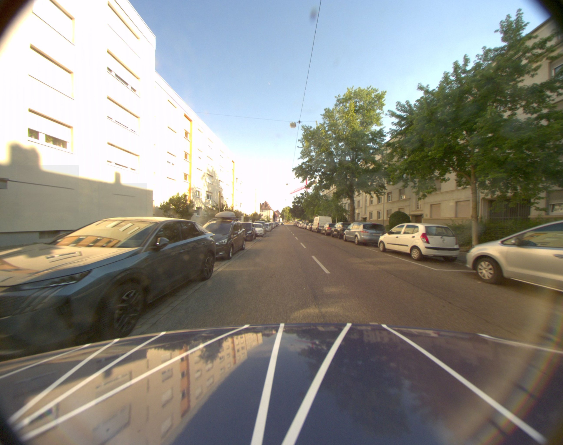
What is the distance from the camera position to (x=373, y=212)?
40313mm

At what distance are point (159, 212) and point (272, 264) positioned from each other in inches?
694

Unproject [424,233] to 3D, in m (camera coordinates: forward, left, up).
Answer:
(7.75, -5.54, -0.35)

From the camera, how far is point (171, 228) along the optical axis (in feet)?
13.7

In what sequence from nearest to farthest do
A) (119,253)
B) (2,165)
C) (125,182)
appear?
(119,253), (2,165), (125,182)

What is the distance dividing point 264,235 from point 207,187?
45.7ft

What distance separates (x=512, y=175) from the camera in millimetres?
9203

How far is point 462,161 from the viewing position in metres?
11.6

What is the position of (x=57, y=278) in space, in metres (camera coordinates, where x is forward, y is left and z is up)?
(2.24, 2.55, -0.61)

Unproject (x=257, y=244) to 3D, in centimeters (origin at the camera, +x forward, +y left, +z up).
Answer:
(1502, 188, -150)

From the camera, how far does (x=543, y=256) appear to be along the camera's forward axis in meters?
3.89

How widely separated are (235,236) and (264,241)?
880 cm

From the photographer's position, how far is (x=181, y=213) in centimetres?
2097

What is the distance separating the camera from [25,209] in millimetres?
8402

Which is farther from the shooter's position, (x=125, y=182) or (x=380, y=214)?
(x=380, y=214)

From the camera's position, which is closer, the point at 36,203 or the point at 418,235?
the point at 418,235

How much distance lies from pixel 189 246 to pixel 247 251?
7.12m

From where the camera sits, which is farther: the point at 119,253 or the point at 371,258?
the point at 371,258

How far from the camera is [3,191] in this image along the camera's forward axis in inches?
277

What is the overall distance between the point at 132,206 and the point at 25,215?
6.07m

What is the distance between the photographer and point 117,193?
12.9m

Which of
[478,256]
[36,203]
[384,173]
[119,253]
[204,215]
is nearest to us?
[119,253]

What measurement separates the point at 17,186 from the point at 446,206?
107ft
